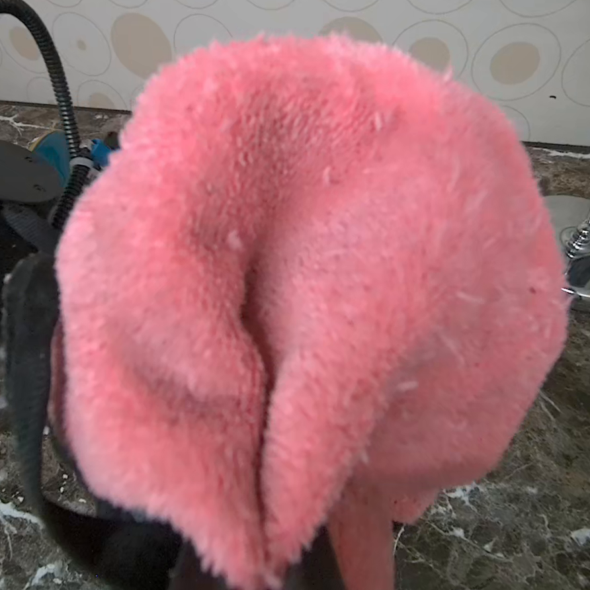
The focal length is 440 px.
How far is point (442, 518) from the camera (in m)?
0.373
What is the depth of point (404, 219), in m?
0.073
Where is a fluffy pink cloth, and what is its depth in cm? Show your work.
Location: (314, 307)
Endpoints: (175, 526), (438, 75)
Size in the image = √((438 - 175)² + (526 - 75)²) = 522 px
Real size ≈ 8.1 cm
Distance = focal length · real size / size in the image = 440 · 8.1 / 522 = 6.8 cm
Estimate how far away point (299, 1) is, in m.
0.615
